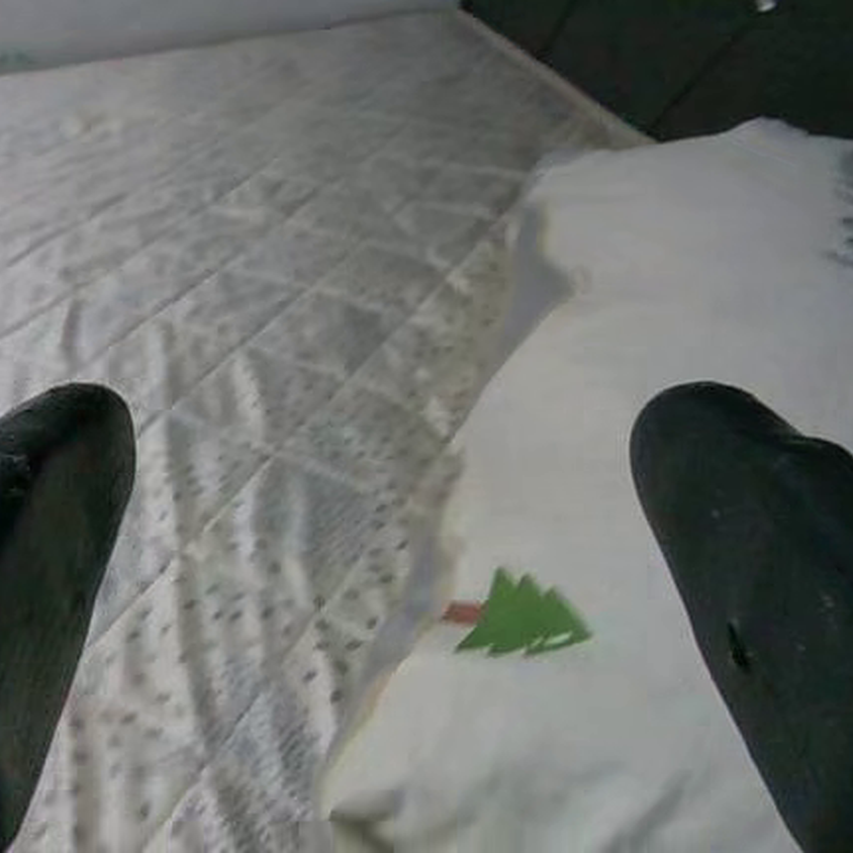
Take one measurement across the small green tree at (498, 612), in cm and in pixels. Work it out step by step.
Actual size ≈ 5.3 cm
Edge pixels: (444, 612), (578, 612)
Size in the image = 578 - 444 = 134 px
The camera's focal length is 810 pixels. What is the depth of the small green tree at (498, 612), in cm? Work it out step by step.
Depth = focal length × actual size / size in the image = 810 × 5.3 / 134 = 32.0 cm
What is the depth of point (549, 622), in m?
0.30
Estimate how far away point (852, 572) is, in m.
0.06
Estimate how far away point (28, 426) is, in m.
0.08
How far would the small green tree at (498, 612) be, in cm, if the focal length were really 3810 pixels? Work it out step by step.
Depth = focal length × actual size / size in the image = 3810 × 5.3 / 134 = 150.7 cm
